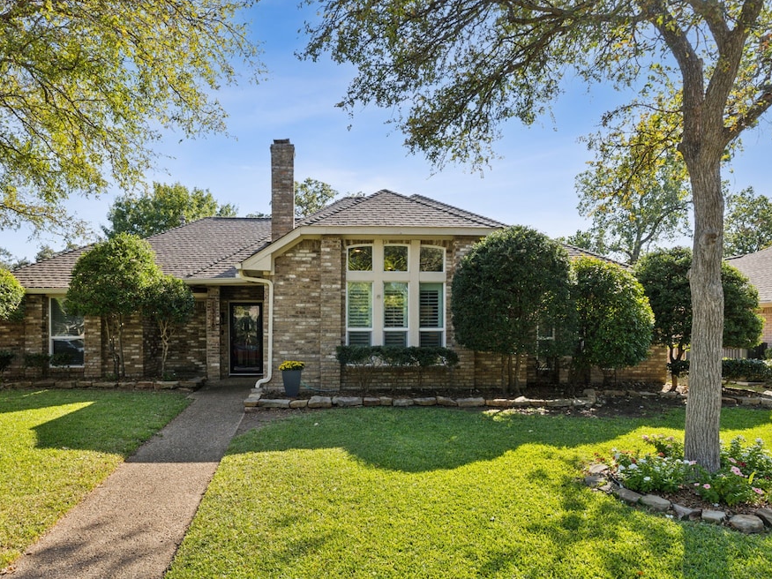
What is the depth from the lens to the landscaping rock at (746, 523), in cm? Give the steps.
Edge pixels: (728, 522), (764, 524)
Physical span across the view ≈ 31.3 cm
Apparent span = √((764 - 728)² + (524 - 522)²) = 36 px
Focal length ≈ 460 px
Depth = focal length × physical span / apparent span = 460 × 31.3 / 36 = 399.9 cm
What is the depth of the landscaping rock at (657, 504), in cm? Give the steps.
Edge pixels: (640, 497), (670, 508)
Physical span across the view ≈ 30.4 cm
Apparent span = √((670 - 640)² + (508 - 497)²) = 32 px
Depth = focal length × physical span / apparent span = 460 × 30.4 / 32 = 437.0 cm
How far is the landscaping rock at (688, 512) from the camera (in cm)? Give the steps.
Edge pixels: (672, 509), (701, 515)
Physical span across the view ≈ 26.6 cm
Apparent span = √((701 - 672)² + (515 - 509)²) = 30 px
Depth = focal length × physical span / apparent span = 460 × 26.6 / 30 = 407.9 cm
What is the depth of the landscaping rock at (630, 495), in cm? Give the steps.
Edge pixels: (616, 491), (639, 501)
Physical span across the view ≈ 25.6 cm
Apparent span = √((639 - 616)² + (501 - 491)²) = 25 px
Depth = focal length × physical span / apparent span = 460 × 25.6 / 25 = 471.0 cm
